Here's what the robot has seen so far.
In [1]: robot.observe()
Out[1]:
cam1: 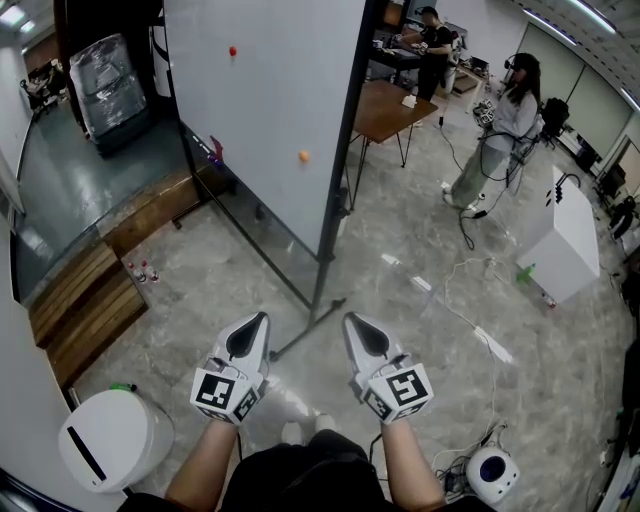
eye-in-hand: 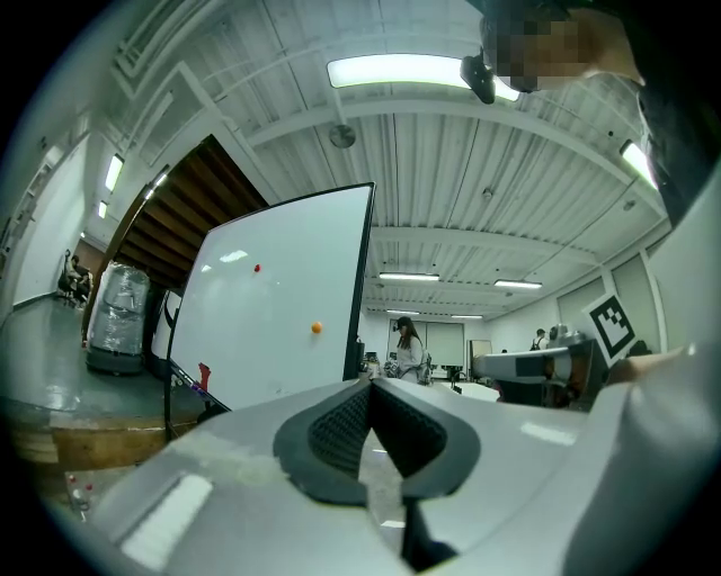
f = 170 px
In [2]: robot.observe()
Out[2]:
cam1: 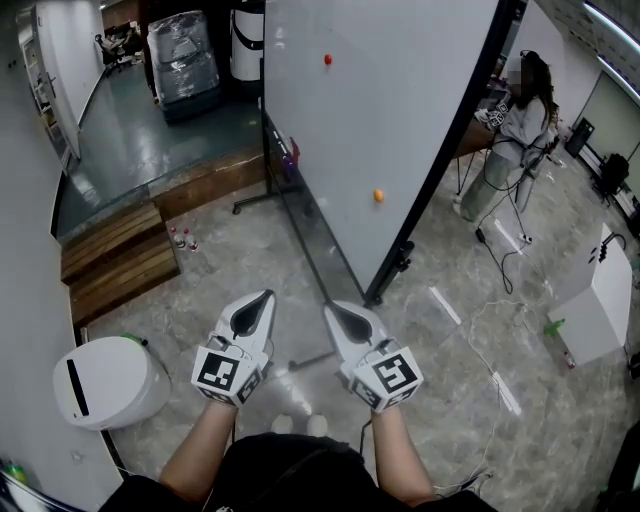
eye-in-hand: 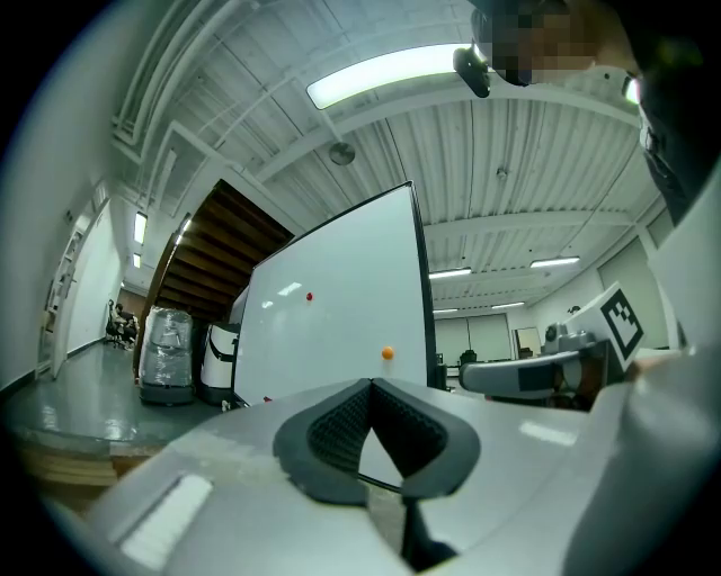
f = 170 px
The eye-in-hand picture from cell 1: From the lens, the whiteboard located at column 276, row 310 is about 49 cm away.
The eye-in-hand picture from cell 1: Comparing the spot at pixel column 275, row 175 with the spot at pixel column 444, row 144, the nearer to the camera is the spot at pixel column 444, row 144.
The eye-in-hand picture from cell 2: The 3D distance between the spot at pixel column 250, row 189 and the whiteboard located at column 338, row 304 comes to 176 cm.
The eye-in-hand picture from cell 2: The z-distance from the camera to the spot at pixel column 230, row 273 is 225 cm.
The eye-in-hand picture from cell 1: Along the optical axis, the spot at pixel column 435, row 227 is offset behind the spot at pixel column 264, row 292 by 175 cm.
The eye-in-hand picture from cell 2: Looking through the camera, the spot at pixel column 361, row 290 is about 49 cm away.
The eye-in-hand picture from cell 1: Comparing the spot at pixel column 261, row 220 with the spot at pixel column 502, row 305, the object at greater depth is the spot at pixel column 502, row 305.
